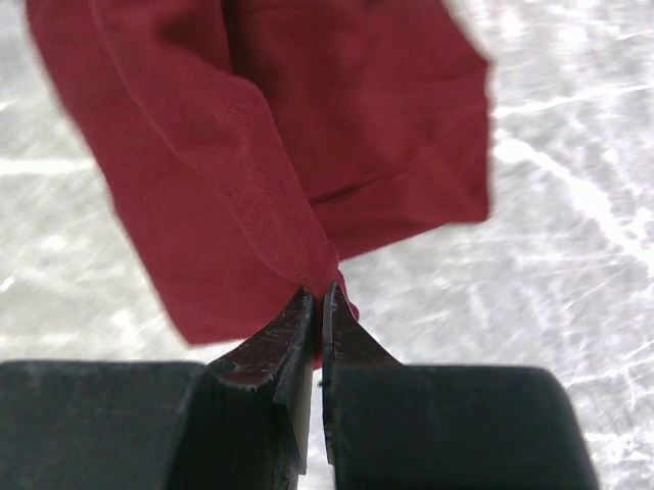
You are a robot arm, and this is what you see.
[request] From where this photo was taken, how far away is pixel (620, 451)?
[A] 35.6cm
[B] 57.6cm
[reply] [A] 35.6cm
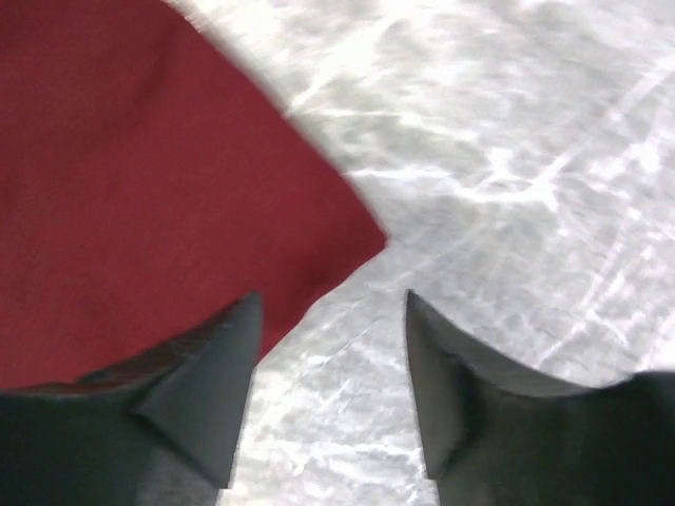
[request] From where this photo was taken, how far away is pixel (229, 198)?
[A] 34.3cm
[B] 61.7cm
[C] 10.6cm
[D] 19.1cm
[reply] [D] 19.1cm
